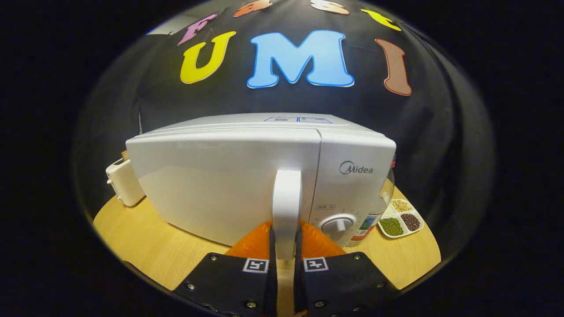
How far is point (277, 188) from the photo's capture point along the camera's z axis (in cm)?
10.0

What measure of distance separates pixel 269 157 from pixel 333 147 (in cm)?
4.8

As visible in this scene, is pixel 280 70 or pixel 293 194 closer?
pixel 293 194

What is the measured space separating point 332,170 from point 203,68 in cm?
67.6

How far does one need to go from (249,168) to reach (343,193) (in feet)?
0.276

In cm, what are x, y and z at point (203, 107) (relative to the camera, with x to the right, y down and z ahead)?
(-33.6, -26.8, 47.9)

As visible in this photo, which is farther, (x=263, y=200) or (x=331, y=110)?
(x=331, y=110)

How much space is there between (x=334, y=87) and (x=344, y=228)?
17.55 inches

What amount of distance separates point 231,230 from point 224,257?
11.2cm

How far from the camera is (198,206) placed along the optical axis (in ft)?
0.495

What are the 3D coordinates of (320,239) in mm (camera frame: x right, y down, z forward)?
(28, 69, 99)

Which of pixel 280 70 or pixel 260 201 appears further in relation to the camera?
pixel 280 70

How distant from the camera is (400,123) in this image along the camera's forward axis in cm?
37.6

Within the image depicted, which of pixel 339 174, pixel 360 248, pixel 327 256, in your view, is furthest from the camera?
pixel 360 248

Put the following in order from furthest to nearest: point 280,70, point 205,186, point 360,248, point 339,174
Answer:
1. point 280,70
2. point 360,248
3. point 205,186
4. point 339,174

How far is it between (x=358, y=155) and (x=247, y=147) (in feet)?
0.276

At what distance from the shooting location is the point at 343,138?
9.8 cm

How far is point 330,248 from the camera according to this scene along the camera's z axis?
3.33 inches

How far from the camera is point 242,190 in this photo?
126 millimetres

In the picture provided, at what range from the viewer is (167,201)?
0.539 feet

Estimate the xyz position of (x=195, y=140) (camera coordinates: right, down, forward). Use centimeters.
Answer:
(-7.9, -2.4, 10.6)

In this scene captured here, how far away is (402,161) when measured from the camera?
17.04 inches

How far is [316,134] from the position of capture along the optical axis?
0.101m
